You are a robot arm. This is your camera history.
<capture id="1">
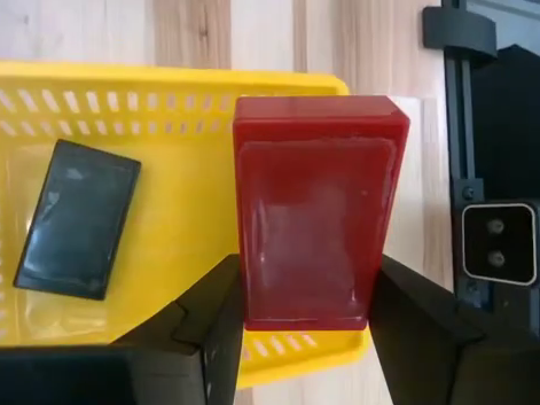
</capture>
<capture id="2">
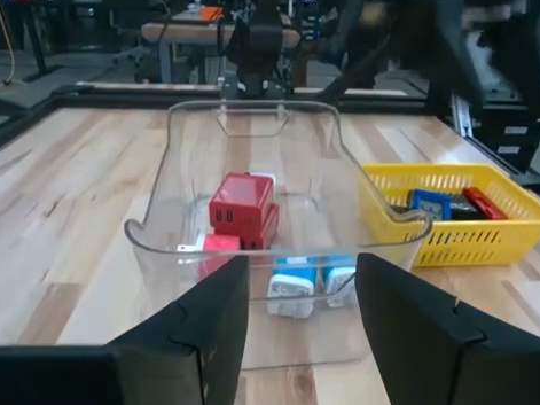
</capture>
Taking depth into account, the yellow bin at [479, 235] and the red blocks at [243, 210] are 8.1 inches apart.
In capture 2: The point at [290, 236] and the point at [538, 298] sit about 9.0 inches from each other.
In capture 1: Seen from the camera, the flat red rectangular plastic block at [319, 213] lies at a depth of 3.4 inches.
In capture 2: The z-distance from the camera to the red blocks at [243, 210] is 12.7 inches.
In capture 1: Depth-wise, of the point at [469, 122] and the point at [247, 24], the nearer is the point at [247, 24].
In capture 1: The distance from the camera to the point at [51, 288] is 6.1 inches.
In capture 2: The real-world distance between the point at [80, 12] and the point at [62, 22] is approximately 10.4 inches.
